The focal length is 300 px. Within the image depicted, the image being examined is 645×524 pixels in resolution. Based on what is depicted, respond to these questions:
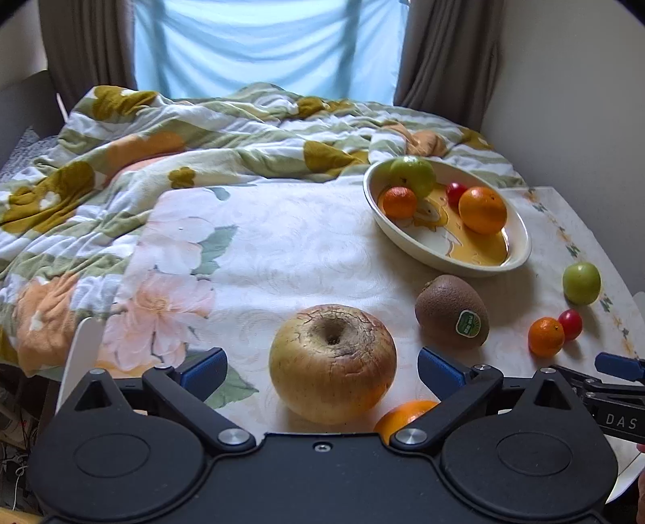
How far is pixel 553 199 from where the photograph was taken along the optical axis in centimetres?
40.2

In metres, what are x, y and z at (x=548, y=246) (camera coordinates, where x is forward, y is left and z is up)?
(0.325, -0.309, 0.049)

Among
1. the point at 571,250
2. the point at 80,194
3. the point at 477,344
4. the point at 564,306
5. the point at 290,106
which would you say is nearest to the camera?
the point at 477,344

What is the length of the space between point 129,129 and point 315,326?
2.957 feet

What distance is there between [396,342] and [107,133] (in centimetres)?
100.1

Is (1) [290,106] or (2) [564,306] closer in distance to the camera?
(2) [564,306]

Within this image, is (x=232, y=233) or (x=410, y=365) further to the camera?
(x=232, y=233)

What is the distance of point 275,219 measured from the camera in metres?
0.297

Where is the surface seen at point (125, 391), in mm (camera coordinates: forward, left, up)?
(77, 64, -36)

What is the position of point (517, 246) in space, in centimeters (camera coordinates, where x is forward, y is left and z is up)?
(27.7, -21.2, 3.8)

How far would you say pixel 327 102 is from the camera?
1.047 metres

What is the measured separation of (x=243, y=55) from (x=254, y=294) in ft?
4.582

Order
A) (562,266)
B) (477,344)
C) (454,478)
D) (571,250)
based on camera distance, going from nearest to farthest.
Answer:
(454,478) < (477,344) < (562,266) < (571,250)

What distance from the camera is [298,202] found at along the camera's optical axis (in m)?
0.319

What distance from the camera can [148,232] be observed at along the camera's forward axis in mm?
267

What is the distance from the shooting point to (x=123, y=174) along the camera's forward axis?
60.3cm

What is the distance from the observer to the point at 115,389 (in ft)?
0.233

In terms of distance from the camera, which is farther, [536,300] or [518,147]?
[518,147]

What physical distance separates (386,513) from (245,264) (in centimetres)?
23.5

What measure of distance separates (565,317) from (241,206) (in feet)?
1.166

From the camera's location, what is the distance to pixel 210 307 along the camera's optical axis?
223 millimetres

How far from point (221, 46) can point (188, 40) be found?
173mm

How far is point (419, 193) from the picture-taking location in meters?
0.307
